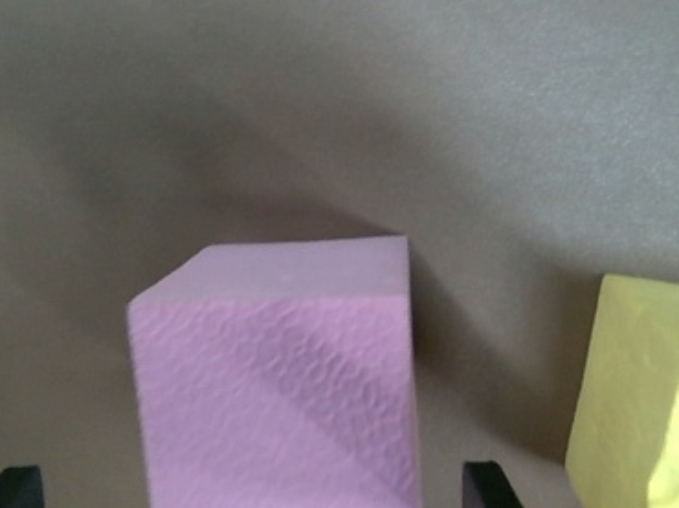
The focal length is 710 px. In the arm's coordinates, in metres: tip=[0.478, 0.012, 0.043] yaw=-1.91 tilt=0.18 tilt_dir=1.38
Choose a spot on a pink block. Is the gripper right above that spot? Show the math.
Pink block: at (281, 404)
Going straight down, the gripper lands at: (254, 472)
Gap right in the picture ≈ 0.010 m
Gap up in the picture ≈ 0.025 m
Picture right, in the arm's axes = (cos(yaw), sin(yaw)) = (cos(-1.91), sin(-1.91)) = (-0.333, -0.943)
Picture up, in the arm's axes = (-sin(yaw), cos(yaw)) = (0.943, -0.333)
Move = gap right * picture right + gap up * picture up = 0.010 * (-0.333, -0.943) + 0.025 * (0.943, -0.333) = (0.020, -0.018) m
New position = tip + move = (0.478, 0.012) + (0.020, -0.018) = (0.498, -0.006) m
Distance to move = sqrt(0.020^2 + (-0.018)^2) = 0.027 m
Lined up (within 0.02 m)? 0.027 >= 0.02, so no
